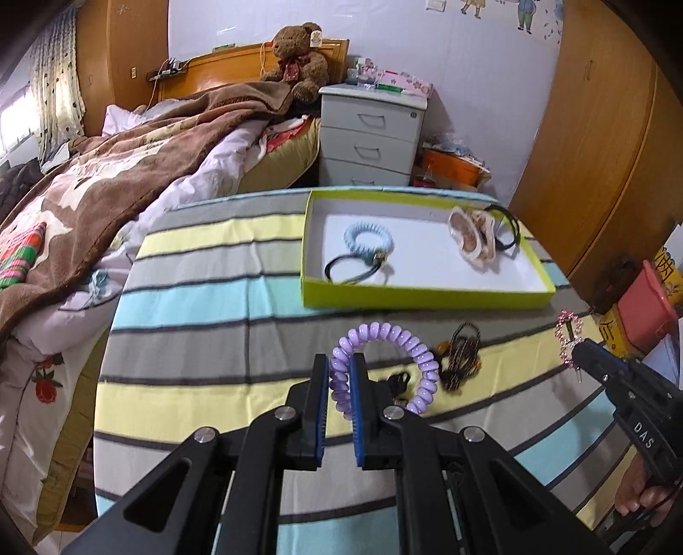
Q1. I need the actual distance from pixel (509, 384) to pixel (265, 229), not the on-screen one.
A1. roughly 30.1 cm

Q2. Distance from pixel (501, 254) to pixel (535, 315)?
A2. roughly 9.9 cm

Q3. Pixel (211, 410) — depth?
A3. Around 16.1 cm.

